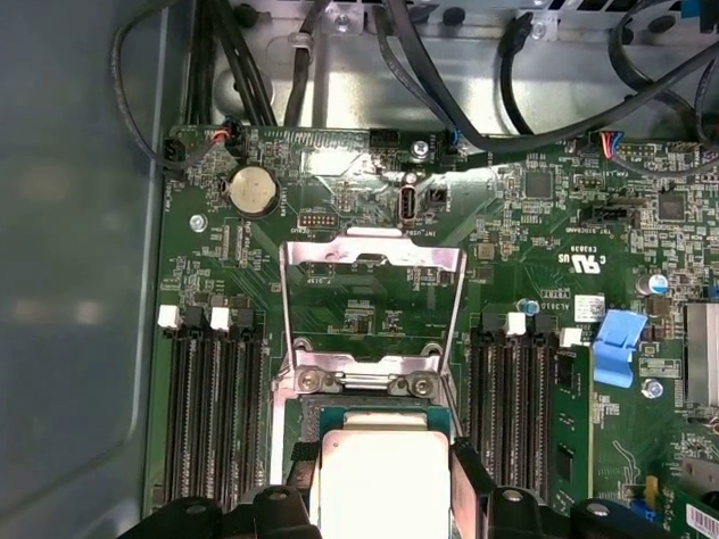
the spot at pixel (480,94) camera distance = 0.214 m
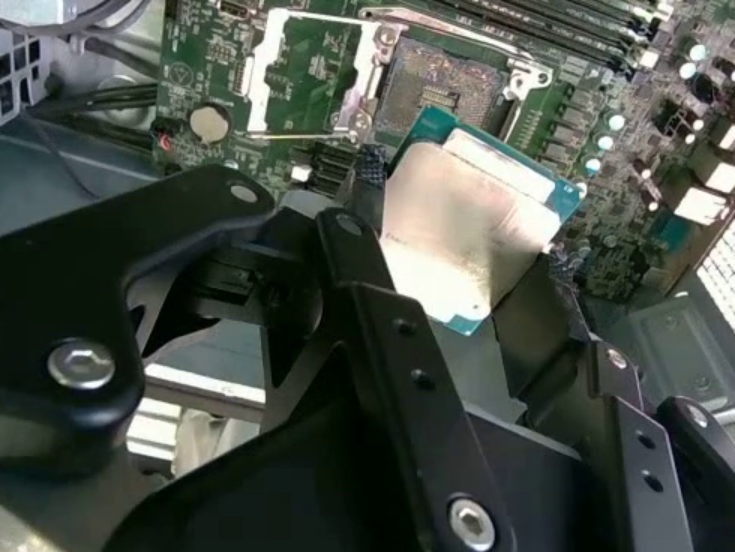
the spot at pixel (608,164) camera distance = 0.323 m
